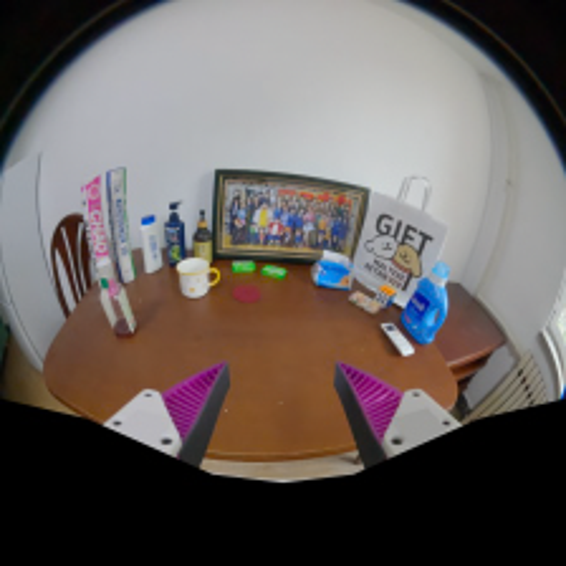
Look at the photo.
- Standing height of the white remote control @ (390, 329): 0.02 m
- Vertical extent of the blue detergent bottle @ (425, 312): 0.21 m
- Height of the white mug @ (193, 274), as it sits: 0.09 m
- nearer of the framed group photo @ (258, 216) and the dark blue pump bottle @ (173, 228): the dark blue pump bottle
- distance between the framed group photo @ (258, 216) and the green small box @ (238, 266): 0.20 m
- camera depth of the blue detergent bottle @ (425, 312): 0.54 m
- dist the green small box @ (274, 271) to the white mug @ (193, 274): 0.29 m
